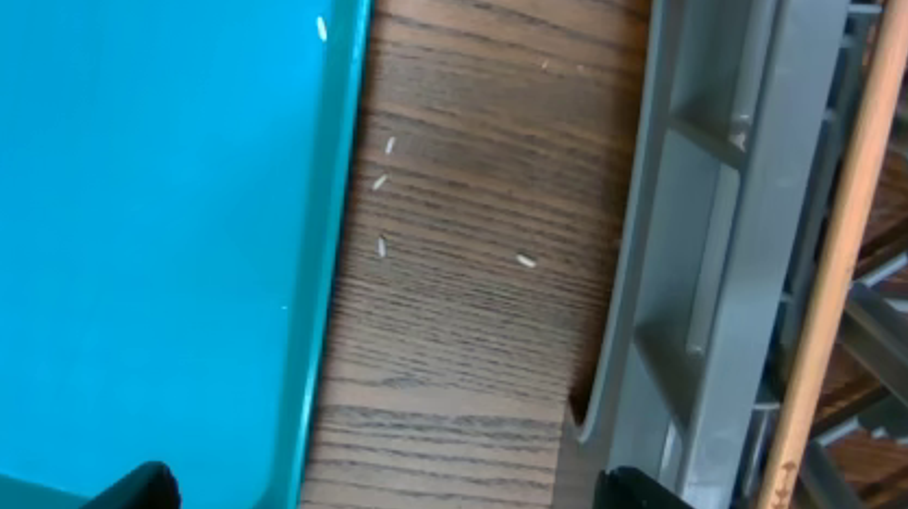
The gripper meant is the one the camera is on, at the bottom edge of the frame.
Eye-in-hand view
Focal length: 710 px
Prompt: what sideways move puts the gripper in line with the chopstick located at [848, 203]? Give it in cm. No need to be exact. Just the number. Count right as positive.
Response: 7

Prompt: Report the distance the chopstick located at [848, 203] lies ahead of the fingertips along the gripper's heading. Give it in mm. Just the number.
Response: 30

